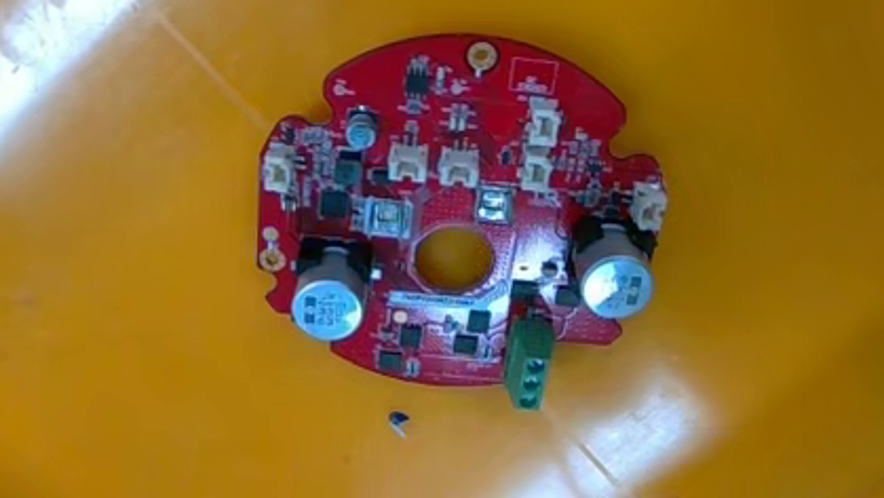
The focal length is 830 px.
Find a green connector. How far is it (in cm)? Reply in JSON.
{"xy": [528, 351], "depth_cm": 19.0}
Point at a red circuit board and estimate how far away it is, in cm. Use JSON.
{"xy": [448, 98], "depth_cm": 17.7}
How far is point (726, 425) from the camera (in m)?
0.21
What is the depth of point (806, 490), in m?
0.22
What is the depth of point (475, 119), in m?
0.18
